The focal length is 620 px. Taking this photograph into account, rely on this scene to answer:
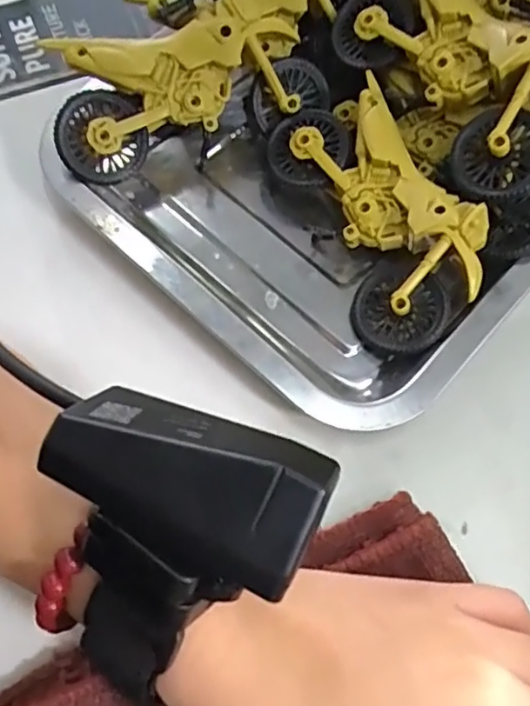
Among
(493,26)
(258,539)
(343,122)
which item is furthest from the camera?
(343,122)

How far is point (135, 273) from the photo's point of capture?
0.837 ft

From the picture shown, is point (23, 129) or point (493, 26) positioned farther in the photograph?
point (23, 129)

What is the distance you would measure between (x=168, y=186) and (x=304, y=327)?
0.092 meters

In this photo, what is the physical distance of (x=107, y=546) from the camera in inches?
6.18

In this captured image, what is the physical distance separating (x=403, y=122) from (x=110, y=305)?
0.153 metres

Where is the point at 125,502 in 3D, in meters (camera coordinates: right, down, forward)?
(-0.033, 0.036, 0.149)

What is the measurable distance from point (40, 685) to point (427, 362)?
0.177 meters

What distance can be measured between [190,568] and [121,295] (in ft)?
0.478

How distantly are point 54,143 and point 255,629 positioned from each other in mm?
205

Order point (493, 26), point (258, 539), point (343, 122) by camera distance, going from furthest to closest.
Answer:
point (343, 122) > point (493, 26) > point (258, 539)

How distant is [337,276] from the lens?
0.906 feet

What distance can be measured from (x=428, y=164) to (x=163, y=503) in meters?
0.195

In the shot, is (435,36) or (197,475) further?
(435,36)

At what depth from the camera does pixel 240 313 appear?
0.824ft

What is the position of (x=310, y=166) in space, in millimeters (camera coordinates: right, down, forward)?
(20, -82, 271)

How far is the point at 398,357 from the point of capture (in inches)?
9.94

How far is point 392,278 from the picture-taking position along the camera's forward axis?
0.260 m

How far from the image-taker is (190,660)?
165mm

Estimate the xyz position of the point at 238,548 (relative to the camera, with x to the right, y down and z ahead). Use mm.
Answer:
(-6, 45, 143)

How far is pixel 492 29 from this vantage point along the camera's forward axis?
0.247m

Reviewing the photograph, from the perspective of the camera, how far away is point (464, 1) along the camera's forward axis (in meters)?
0.255
